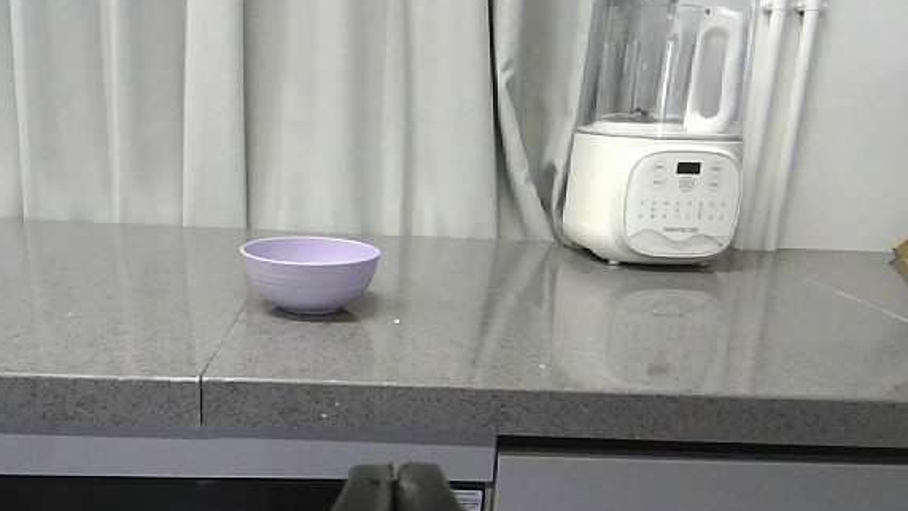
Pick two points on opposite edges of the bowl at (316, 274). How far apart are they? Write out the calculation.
Physical size ≈ 11.6 cm
Edges: (247, 274), (372, 274)
Apparent size = 372 − 247 = 125 px
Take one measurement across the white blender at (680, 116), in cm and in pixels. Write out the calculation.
Physical size ≈ 23.1 cm
Edges: (581, 108), (741, 122)
Apparent size = √((741 − 581)² + (122 − 108)²) = 161 px
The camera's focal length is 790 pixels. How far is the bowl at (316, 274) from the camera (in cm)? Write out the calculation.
Distance = focal length × physical size ÷ apparent size = 790 × 11.6 ÷ 125 = 73.3 cm
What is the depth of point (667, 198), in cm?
98.8
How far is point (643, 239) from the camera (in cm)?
100.3
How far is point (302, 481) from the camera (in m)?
0.63
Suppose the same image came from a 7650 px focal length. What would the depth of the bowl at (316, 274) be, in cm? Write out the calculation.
Distance = focal length × physical size ÷ apparent size = 7650 × 11.6 ÷ 125 = 709.9 cm
